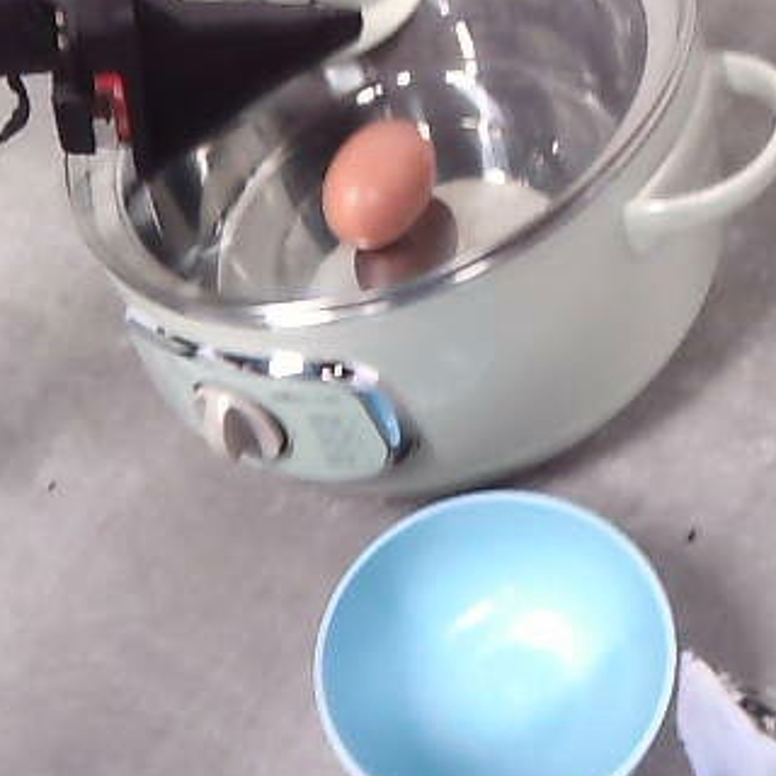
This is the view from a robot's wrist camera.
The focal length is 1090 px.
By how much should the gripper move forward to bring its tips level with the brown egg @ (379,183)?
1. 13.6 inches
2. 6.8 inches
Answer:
1.
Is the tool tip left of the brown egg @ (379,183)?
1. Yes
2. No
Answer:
1.
